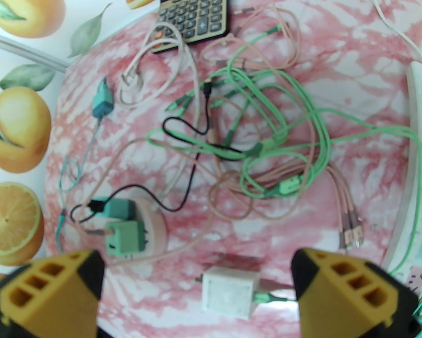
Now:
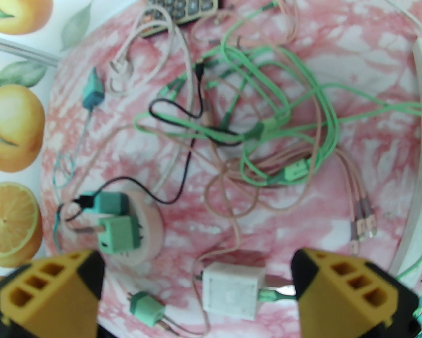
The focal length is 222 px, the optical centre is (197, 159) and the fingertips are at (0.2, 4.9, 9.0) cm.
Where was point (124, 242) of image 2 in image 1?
[130, 245]
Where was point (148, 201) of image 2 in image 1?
[154, 208]
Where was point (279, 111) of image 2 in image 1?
[277, 132]
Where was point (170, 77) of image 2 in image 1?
[178, 93]
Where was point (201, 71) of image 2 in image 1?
[209, 91]
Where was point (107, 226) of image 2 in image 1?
[116, 230]
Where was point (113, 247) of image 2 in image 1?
[120, 249]
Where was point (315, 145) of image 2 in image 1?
[308, 163]
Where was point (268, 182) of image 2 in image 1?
[265, 195]
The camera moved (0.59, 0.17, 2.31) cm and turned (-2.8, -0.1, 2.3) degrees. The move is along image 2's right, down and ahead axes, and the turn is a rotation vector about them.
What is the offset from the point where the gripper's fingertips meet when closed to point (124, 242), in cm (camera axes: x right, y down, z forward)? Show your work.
Same point in image 1: (130, 245)
Lens distortion: too large to triangulate
Depth by eye ~ 22.0 cm
Right of the camera ~ -8.1 cm
Down from the camera ~ 9.1 cm
Offset = (right, down, depth) - fingertips = (-8.1, 9.1, 22.0) - (0.2, 4.9, 9.0) = (-8.3, 4.2, 13.0) cm
Between the fingers? no
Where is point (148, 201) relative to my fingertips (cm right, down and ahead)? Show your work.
Same point in image 1: (154, 208)
Lens distortion: small
Corrected for the turn = (154, 208) rotated by (2.8, 0.1, -2.3) degrees = (157, 198)
Parallax in x = 157 - 148 = 9 px, too small to triangulate
Depth by eye ~ 26.3 cm
Right of the camera ~ -6.0 cm
Down from the camera ~ 5.1 cm
Offset = (right, down, depth) - fingertips = (-6.0, 5.1, 26.3) - (0.2, 4.9, 9.0) = (-6.2, 0.2, 17.3) cm
Between the fingers? no
